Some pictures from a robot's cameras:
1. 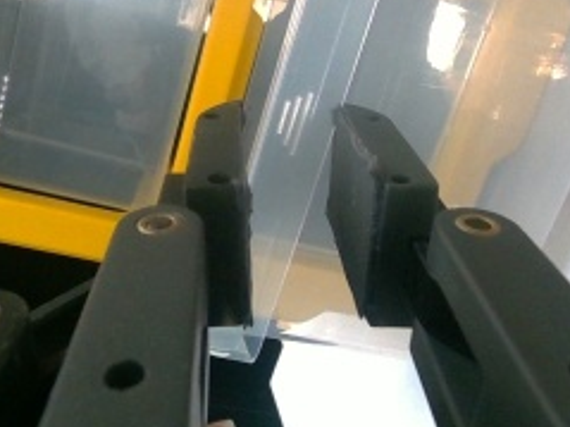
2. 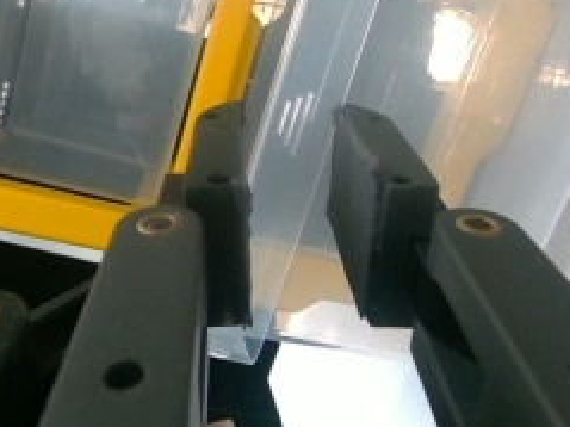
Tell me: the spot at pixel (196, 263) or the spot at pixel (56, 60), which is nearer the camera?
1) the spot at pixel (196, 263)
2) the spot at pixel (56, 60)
1)
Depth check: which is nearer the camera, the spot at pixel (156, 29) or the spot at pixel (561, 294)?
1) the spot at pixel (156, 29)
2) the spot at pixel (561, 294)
2)
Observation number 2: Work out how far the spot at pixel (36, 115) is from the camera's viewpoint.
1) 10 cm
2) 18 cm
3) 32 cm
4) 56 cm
2)
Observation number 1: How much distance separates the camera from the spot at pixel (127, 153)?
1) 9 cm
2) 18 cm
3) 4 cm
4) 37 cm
2)
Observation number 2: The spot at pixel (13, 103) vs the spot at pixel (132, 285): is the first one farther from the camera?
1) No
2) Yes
2)
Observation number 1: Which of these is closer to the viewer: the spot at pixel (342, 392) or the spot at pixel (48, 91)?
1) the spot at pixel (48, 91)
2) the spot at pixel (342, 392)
1)
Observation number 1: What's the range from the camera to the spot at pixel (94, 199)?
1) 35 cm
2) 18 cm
2)
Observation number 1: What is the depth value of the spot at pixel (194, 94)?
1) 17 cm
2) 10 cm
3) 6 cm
1)
